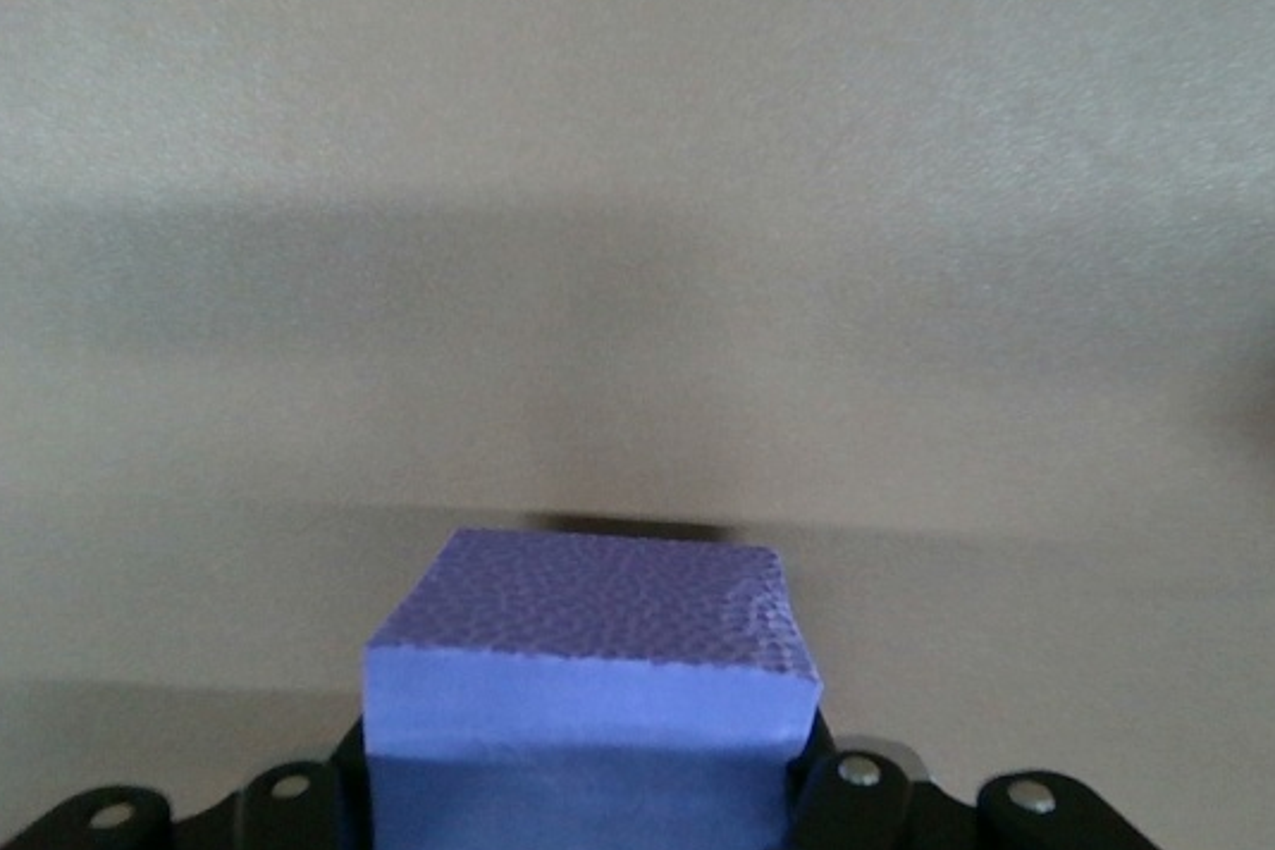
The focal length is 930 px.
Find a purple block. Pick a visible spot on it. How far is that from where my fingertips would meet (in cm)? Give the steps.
Where the fingertips would meet: pixel (599, 686), depth ≈ 16.4 cm
Purple block: pixel (588, 705), depth ≈ 11.7 cm
Forward = object depth − fingertip depth = 11.7 − 16.4 = -4.7 cm
Right of the fingertips ≈ 0.2 cm
Down from the fingertips ≈ -1.5 cm
Straight-line distance = √(forward² + right² + down²) = √((-4.7)² + 0.2² + (-1.5)²) = 4.9 cm
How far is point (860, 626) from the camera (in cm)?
19.2
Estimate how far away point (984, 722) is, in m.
0.194
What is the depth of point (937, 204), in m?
0.178
